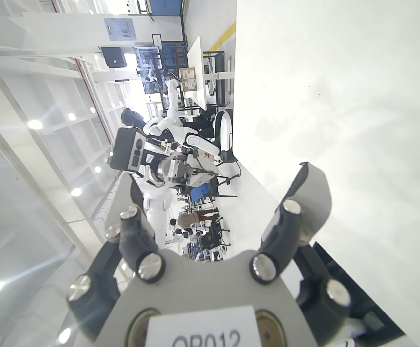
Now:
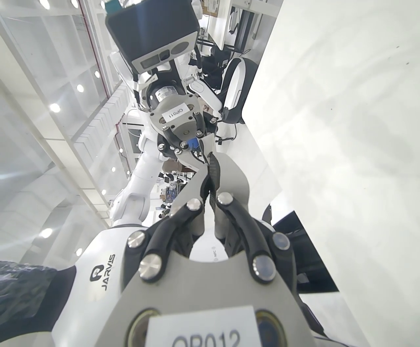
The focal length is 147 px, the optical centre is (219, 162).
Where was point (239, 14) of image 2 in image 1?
[214, 82]
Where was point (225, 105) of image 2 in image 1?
[222, 148]
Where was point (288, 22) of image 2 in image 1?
[241, 87]
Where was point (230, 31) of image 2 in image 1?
[210, 94]
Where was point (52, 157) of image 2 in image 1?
[73, 240]
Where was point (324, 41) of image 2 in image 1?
[264, 93]
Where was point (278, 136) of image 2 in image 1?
[263, 164]
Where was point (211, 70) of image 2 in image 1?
[203, 125]
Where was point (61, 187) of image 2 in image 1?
[81, 271]
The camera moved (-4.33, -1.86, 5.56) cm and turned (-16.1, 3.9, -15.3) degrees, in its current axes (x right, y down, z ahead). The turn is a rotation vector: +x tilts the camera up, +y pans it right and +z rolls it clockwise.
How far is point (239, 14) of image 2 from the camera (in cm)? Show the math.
Same point in image 1: (214, 82)
Lens distortion: small
Without the rotation = (214, 82) rotated by (16.1, -3.9, 15.3) degrees = (234, 18)
Shift in x = 234 − 239 = -5 px, too small to triangulate
Depth ≈ 176.6 cm
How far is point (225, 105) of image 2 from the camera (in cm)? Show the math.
Same point in image 1: (222, 148)
Lens distortion: small
Without the rotation = (222, 148) rotated by (16.1, -3.9, 15.3) degrees = (222, 105)
Shift in x = 222 − 225 = -3 px, too small to triangulate
Depth ≈ 166.8 cm
